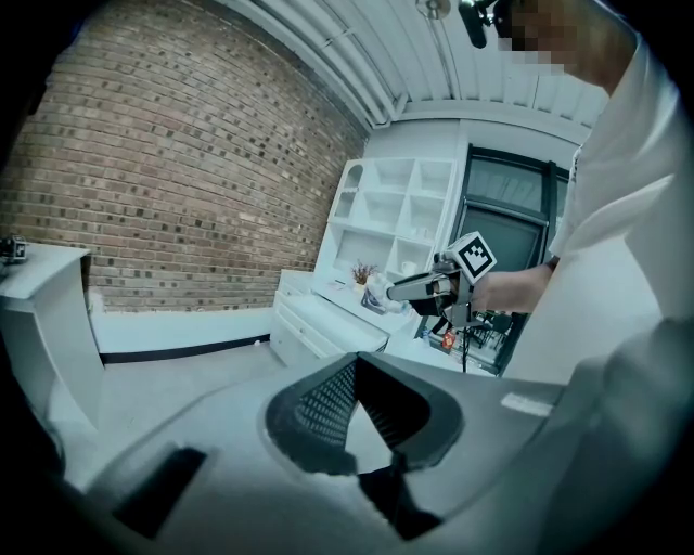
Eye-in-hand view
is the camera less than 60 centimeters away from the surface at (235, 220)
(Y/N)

N

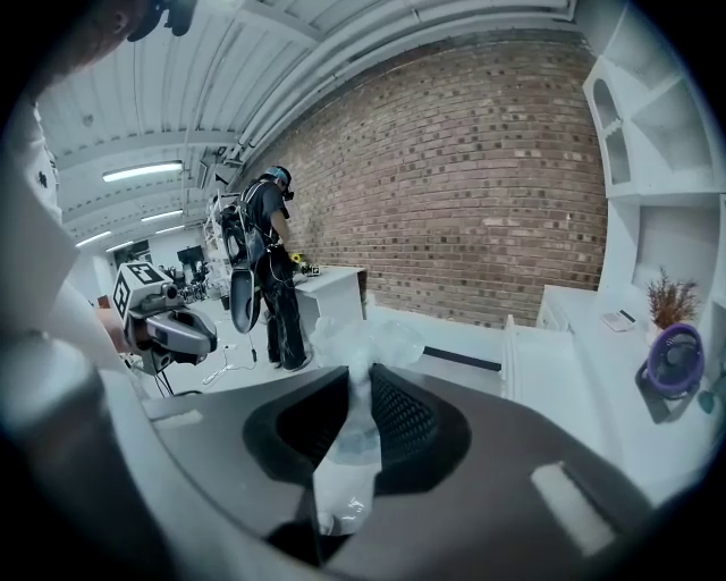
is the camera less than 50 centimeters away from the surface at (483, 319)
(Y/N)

N

